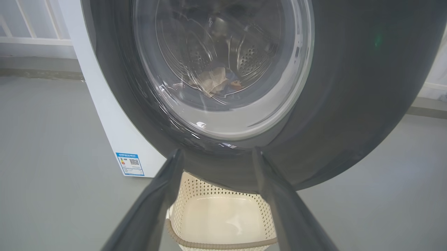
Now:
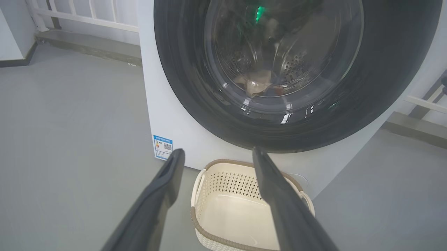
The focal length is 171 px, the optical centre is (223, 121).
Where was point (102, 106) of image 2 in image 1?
[57, 131]
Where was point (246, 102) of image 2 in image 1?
[203, 102]
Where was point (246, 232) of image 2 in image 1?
[230, 230]
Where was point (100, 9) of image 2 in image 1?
[39, 28]
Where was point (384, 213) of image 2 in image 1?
[355, 181]
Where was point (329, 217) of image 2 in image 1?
[306, 195]
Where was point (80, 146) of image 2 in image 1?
[37, 180]
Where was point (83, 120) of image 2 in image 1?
[37, 150]
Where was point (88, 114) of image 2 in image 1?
[41, 143]
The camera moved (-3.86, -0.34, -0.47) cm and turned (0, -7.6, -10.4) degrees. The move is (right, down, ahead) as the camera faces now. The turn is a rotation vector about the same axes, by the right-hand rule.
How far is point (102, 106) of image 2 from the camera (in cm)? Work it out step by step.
Same point in image 1: (57, 131)
Lens distortion: too large to triangulate
Estimated depth: about 80.2 cm
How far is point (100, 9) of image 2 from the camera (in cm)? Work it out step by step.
Same point in image 1: (39, 28)
Lens distortion: too large to triangulate
Estimated depth: about 107.6 cm
